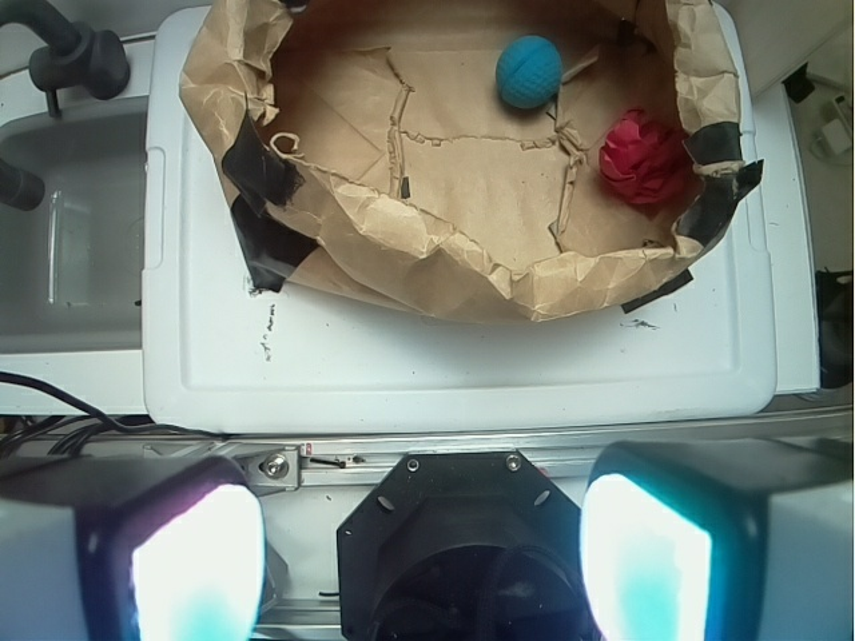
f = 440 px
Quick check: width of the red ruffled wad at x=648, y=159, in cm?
5.5 cm
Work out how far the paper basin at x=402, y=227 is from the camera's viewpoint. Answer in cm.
18.1 cm
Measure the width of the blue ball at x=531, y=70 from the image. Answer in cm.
4.0 cm
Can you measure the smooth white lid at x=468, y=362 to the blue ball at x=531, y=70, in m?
0.183 m
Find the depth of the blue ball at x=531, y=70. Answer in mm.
259 mm
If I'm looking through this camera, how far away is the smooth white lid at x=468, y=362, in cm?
27.7 cm
